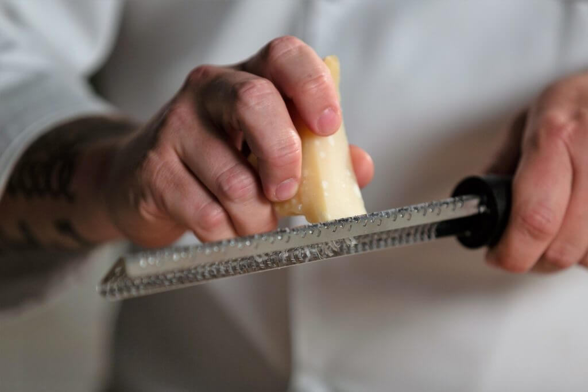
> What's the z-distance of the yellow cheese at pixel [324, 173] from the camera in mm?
450 mm
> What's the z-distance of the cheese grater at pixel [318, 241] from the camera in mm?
421 mm
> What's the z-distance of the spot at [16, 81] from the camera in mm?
667 mm
